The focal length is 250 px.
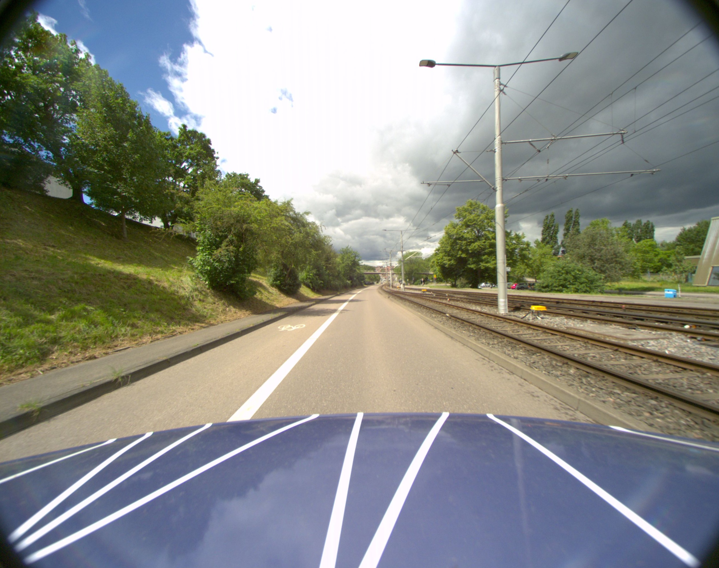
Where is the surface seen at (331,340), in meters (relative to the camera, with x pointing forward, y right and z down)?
(7.61, -0.87, 1.62)

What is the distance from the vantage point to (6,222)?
10.4 m

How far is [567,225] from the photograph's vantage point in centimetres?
7823

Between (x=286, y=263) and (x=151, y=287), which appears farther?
(x=286, y=263)

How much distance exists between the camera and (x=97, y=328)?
613cm

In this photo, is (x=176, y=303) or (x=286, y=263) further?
(x=286, y=263)

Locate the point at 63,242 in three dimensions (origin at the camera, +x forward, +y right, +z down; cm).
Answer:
(1122, -1323, -197)

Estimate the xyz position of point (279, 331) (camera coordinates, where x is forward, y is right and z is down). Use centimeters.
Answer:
(944, -305, 166)

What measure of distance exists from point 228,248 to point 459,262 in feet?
127

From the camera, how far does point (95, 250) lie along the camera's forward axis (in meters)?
12.1

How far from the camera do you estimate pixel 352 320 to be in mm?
11951

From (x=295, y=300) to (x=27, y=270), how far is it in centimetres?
1462

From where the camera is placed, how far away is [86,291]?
710cm

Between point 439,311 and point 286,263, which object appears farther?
point 286,263

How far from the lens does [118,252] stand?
13445mm

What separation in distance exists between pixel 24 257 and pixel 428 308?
16.9m

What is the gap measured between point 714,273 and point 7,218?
230ft

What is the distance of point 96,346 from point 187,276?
9.05 metres

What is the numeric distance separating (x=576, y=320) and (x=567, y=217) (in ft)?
305

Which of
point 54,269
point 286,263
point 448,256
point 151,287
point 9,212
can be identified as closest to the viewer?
point 54,269

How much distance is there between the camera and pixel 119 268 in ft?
34.6

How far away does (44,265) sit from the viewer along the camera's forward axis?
7.63 metres

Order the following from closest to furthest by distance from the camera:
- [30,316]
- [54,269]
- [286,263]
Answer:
[30,316] → [54,269] → [286,263]
